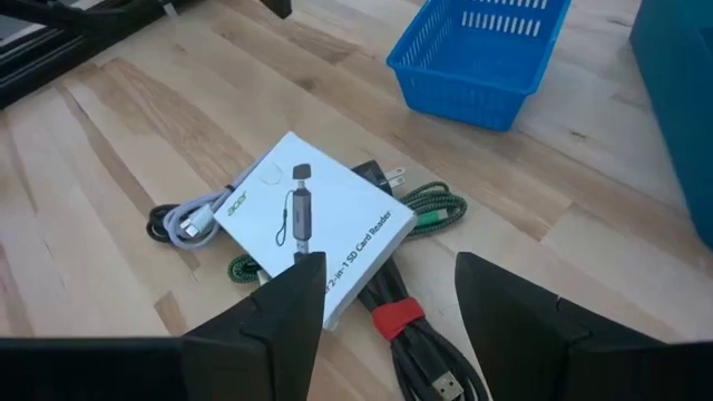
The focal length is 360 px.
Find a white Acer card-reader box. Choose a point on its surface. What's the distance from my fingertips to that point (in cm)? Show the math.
Where the fingertips would meet: pixel (392, 264), depth ≈ 10.9 cm
White Acer card-reader box: pixel (303, 207), depth ≈ 23.6 cm
Ahead = object depth − fingertip depth = 23.6 − 10.9 = 12.7 cm
Right of the fingertips ≈ -4.5 cm
Down from the fingertips ≈ -1.5 cm
Total distance = √(ahead² + right² + down²) = √(12.7² + (-4.5)² + (-1.5)²) = 13.6 cm
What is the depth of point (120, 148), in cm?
36.6
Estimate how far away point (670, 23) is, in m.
0.268
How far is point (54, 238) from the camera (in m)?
0.316
